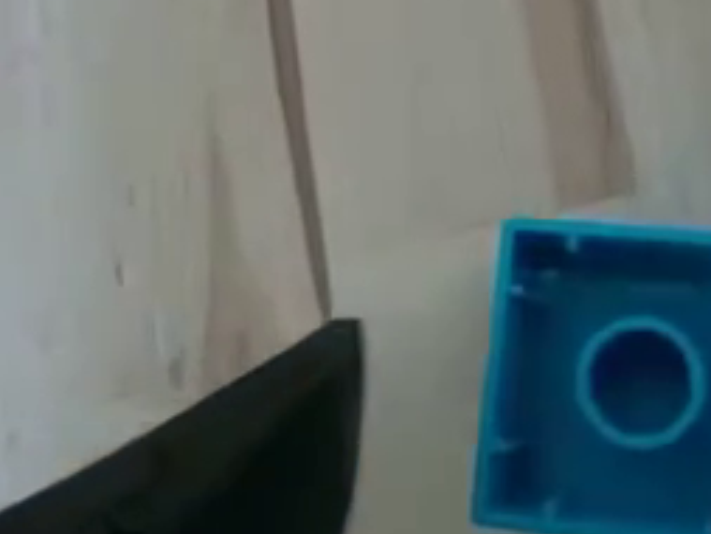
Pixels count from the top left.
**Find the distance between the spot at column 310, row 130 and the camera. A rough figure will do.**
124 mm.

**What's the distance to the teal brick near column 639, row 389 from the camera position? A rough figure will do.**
92 mm.

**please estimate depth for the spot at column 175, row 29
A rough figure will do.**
133 mm.

